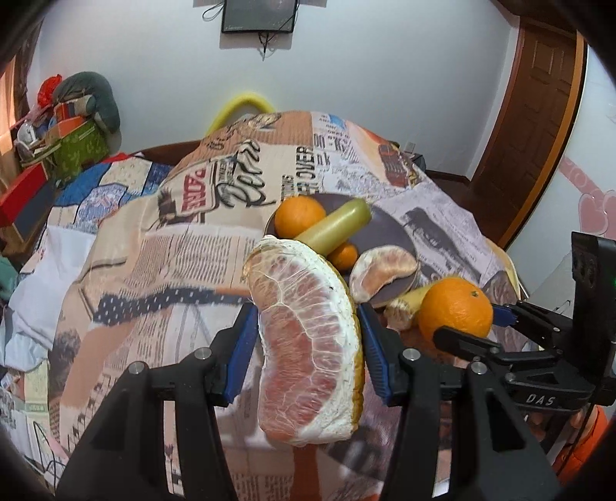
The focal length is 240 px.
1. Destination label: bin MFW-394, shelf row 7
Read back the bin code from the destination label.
MFW-394
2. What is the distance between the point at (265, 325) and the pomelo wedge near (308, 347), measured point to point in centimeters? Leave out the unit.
2.6
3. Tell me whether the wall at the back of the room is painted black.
No, the back wall is a pale colour.
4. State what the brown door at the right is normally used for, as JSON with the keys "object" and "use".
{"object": "door", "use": "entering or leaving a room"}
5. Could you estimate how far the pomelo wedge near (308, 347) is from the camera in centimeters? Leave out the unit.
9.9
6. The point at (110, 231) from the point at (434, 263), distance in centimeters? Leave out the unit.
48.3
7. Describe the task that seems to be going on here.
Robot grippers seem to be picking up or placing pieces of fruit around a plate on a bed.
